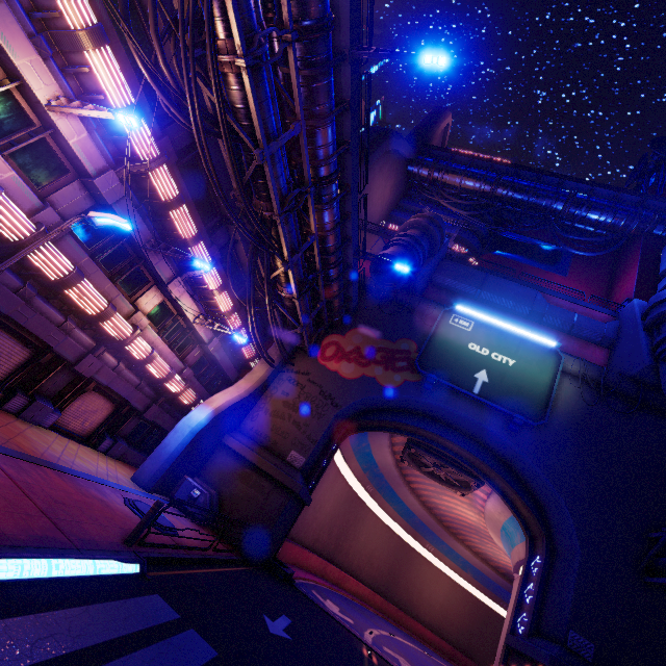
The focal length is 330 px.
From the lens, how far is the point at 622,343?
2200cm

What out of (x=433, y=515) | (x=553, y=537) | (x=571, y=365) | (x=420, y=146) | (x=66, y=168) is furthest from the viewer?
(x=420, y=146)

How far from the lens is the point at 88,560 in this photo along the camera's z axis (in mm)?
6207

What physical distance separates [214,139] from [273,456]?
51.6 ft

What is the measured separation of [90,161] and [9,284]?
4.54m

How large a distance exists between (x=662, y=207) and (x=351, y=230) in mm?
38910

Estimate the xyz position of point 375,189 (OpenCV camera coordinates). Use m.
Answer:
(4.79, -16.27, 37.88)

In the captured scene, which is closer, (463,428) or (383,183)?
(463,428)

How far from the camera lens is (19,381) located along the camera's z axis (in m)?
11.8

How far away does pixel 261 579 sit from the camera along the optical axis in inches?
584

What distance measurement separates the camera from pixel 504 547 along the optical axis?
29047mm

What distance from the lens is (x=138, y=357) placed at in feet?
48.5

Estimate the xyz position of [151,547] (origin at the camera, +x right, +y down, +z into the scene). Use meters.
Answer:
(-4.79, 5.67, 8.78)

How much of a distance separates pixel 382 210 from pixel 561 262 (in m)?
22.5

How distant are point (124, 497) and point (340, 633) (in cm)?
1187

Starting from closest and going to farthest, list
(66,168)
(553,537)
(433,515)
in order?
(66,168) → (553,537) → (433,515)

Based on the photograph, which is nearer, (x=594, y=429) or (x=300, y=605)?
(x=300, y=605)

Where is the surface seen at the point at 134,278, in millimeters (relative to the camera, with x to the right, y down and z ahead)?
(-8488, -2339, 14258)

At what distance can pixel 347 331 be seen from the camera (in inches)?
910

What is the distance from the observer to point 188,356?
738 inches

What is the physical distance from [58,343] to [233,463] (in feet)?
33.2

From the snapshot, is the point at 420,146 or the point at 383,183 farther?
the point at 420,146

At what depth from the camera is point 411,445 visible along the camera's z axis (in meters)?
24.2
